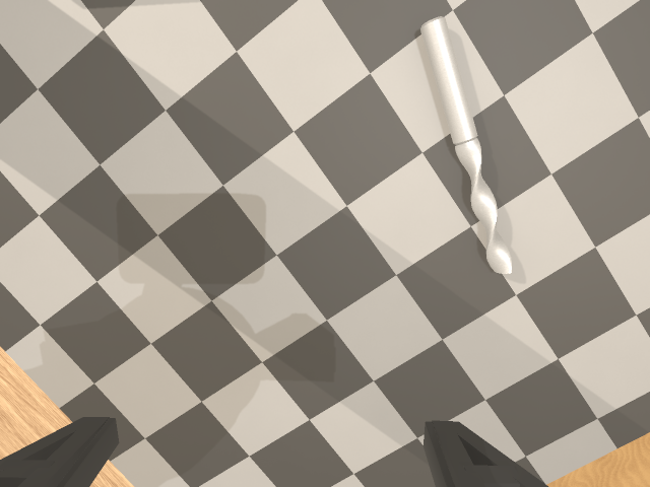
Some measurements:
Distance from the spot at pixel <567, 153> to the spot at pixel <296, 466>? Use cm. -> ~20.9 centimetres
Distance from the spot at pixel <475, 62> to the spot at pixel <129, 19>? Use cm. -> ~14.9 centimetres
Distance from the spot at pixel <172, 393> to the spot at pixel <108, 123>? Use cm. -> ~14.0 centimetres
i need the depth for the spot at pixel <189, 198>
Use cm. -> 19.6 centimetres or so.
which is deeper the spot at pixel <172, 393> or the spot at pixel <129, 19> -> The spot at pixel <172, 393> is more distant.
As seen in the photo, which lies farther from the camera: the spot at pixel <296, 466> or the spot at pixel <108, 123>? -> The more distant is the spot at pixel <296, 466>.
